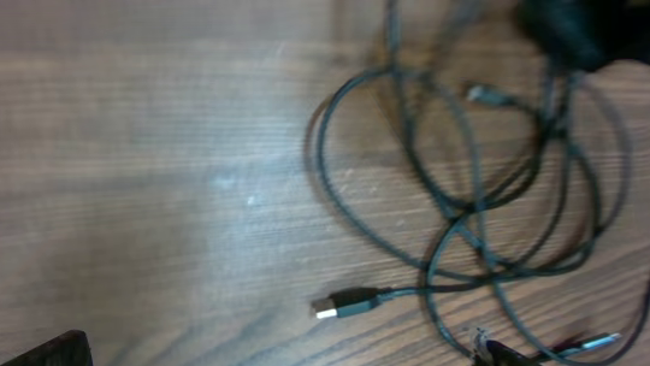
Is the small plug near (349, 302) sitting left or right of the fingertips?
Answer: right
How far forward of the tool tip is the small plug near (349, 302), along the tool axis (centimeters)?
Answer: about 12.9 centimetres
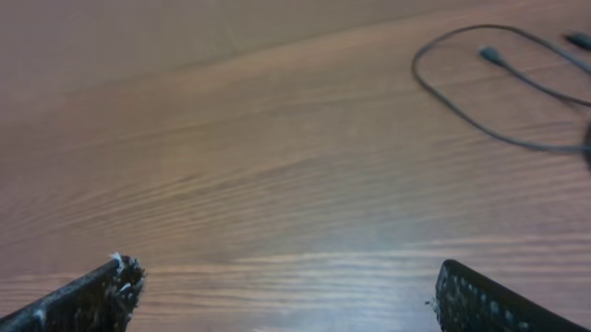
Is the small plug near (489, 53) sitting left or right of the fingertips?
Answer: right
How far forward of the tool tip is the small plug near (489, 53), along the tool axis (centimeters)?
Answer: about 34.8 centimetres
